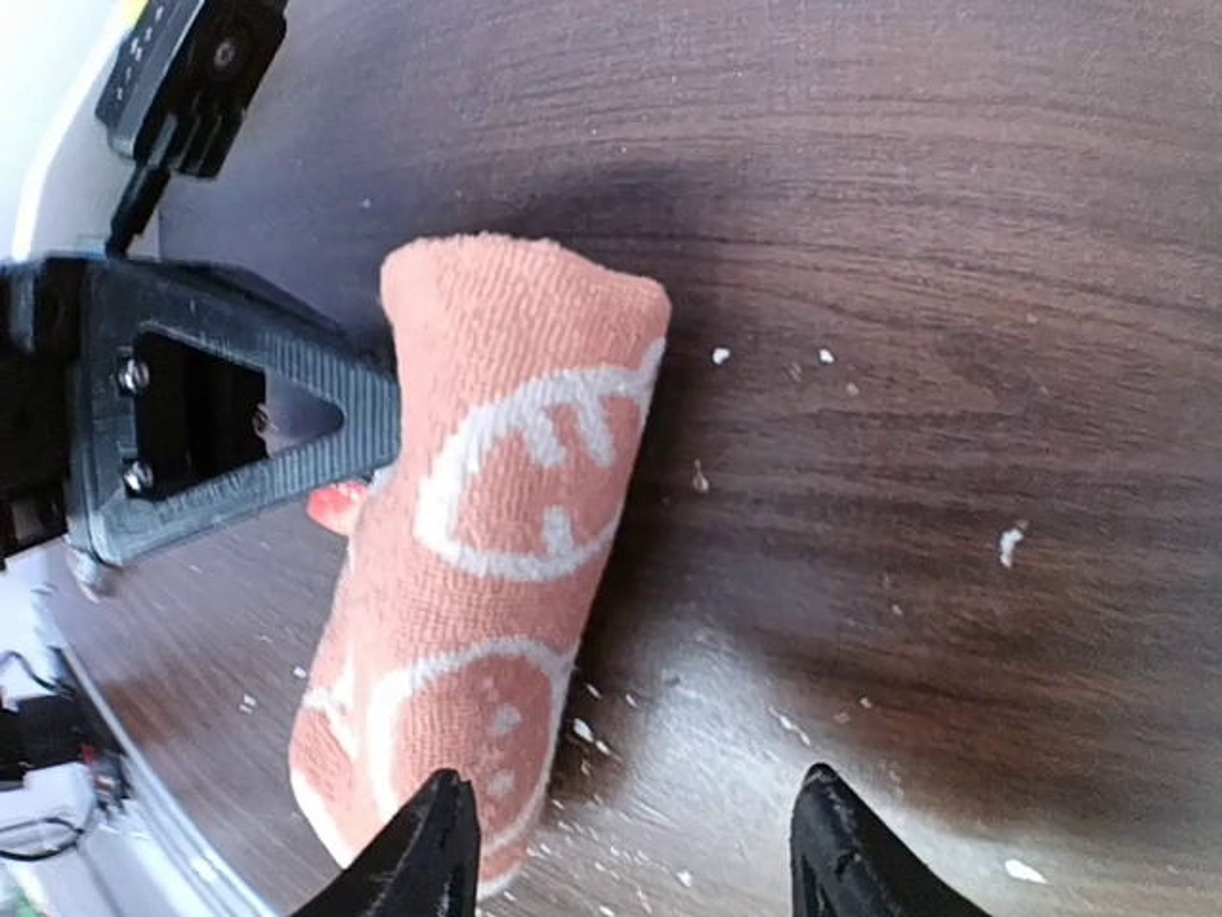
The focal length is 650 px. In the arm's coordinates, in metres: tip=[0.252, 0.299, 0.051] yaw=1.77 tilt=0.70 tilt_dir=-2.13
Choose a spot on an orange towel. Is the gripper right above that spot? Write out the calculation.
Orange towel: pixel (527, 344)
Spot straight below the gripper: (732, 722)
Gap right in the image ≈ -0.014 m
Gap up in the image ≈ 0.072 m
Image right, in the arm's axes = (cos(yaw), sin(yaw)) = (cos(1.77), sin(1.77)) = (-0.198, 0.980)
Image up, in the arm's axes = (-sin(yaw), cos(yaw)) = (-0.980, -0.198)
Move = gap right × image right + gap up × image up = -0.014 × (-0.198, 0.980) + 0.072 × (-0.980, -0.198) = (-0.068, -0.028) m
Goal = tip + move = (0.252, 0.299) + (-0.068, -0.028) = (0.184, 0.271) m
Length of the move = √((-0.068)² + (-0.028)²) = 0.074 m
Lined up (within 0.02 m)? 0.074 ≥ 0.02, so no
